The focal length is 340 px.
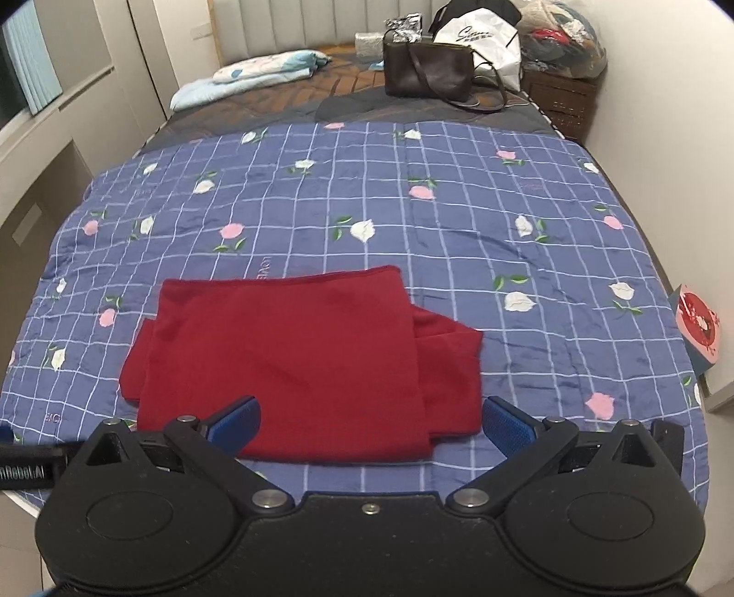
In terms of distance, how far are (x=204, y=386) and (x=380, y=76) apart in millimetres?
1274

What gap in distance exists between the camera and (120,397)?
440 mm

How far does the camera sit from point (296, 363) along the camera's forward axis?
1.452ft

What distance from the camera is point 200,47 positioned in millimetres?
1444

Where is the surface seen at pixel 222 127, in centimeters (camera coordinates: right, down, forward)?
(-50.2, -64.4, 95.2)

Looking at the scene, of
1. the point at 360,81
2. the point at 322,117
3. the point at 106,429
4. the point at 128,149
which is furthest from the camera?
the point at 128,149

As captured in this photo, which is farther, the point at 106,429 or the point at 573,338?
the point at 573,338

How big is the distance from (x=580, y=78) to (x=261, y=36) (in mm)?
1726

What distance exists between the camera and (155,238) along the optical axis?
0.629m

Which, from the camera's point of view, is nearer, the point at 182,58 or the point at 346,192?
the point at 346,192

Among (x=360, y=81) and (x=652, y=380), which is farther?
(x=360, y=81)

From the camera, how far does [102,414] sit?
0.420 metres

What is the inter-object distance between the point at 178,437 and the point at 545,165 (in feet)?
2.842

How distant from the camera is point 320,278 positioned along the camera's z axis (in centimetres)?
51.9

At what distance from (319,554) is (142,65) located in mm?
2323

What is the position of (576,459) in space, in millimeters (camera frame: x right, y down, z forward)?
(56, 39, 76)

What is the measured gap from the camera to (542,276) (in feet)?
1.719

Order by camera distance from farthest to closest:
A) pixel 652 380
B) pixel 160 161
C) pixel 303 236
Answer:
pixel 160 161
pixel 303 236
pixel 652 380

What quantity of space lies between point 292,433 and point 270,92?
1.277 metres

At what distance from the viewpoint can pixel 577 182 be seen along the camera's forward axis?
651 mm

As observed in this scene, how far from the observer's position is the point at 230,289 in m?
0.508

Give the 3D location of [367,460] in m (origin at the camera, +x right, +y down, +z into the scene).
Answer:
(-0.004, 0.167, 0.380)

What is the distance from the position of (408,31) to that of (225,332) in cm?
163.8
